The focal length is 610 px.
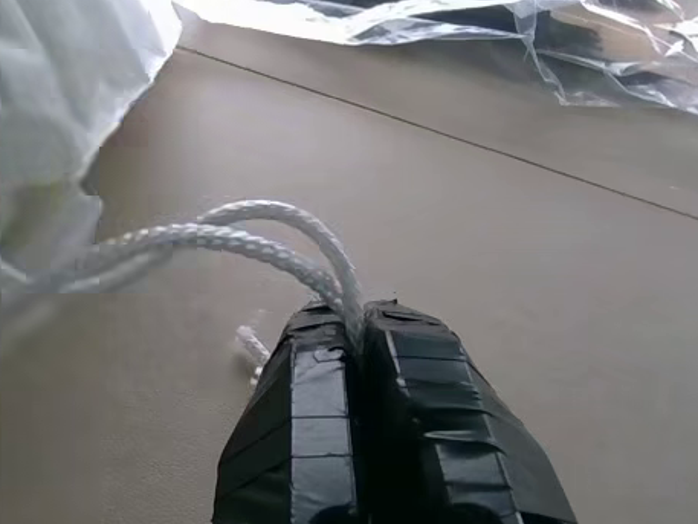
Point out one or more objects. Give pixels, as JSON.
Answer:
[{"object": "cord", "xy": [217, 242]}]

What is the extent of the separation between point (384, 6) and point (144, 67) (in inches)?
5.27

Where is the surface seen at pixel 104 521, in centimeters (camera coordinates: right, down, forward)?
(-4.6, 4.9, 10.8)

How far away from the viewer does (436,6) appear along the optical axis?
275mm

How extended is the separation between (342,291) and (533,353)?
8.9 centimetres

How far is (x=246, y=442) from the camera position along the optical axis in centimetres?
6.6

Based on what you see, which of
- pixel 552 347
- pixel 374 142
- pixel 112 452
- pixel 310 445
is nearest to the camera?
pixel 310 445

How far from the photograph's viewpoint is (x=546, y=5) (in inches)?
10.84

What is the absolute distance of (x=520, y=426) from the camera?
0.225 ft

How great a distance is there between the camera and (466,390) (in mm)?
69

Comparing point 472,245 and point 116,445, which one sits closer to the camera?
point 116,445

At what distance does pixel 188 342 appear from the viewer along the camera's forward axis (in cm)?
13.8

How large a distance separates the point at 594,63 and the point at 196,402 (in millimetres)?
236

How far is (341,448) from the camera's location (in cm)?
6.1

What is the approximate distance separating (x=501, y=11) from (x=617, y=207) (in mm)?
114

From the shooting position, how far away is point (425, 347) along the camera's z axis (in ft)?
0.246

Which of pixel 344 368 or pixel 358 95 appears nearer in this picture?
pixel 344 368

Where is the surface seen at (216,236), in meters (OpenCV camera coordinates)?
(-0.019, -0.004, 0.086)
